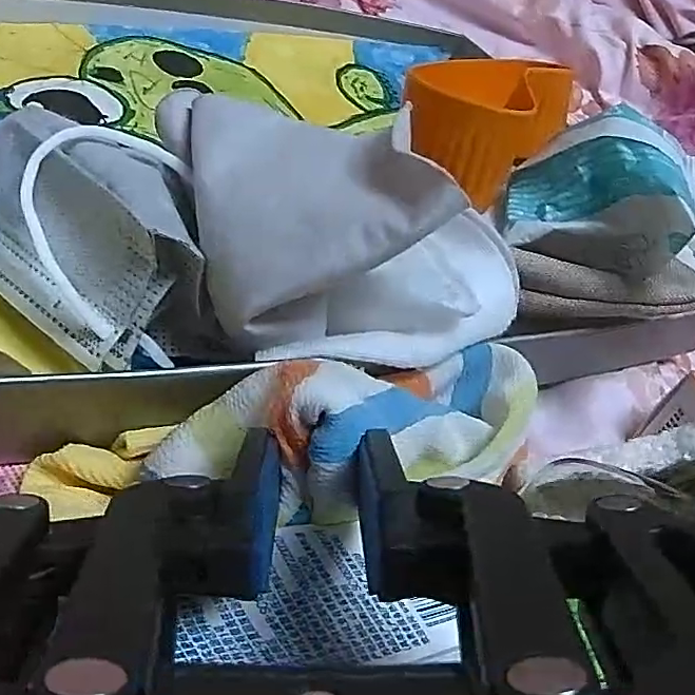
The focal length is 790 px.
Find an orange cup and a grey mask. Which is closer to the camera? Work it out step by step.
Orange cup: at (484, 127), depth ≈ 25.6 cm
Grey mask: at (57, 221), depth ≈ 20.5 cm
Compare the depths: 20.5 < 25.6
Closer to the camera: grey mask
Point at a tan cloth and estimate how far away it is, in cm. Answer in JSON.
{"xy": [605, 280], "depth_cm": 24.9}
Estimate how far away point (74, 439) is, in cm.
18.0
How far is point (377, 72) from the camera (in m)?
0.452
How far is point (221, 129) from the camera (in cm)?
22.3
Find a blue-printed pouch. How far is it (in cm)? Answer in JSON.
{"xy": [605, 179], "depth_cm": 25.3}
